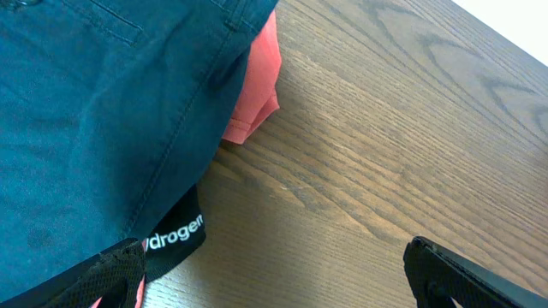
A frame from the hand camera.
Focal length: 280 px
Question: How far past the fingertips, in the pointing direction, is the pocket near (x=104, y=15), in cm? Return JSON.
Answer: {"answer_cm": 13.5}

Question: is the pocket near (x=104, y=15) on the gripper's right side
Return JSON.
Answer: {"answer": false}

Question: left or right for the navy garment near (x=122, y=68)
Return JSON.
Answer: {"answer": "left"}

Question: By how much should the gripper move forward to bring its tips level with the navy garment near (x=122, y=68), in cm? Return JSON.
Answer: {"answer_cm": 11.3}

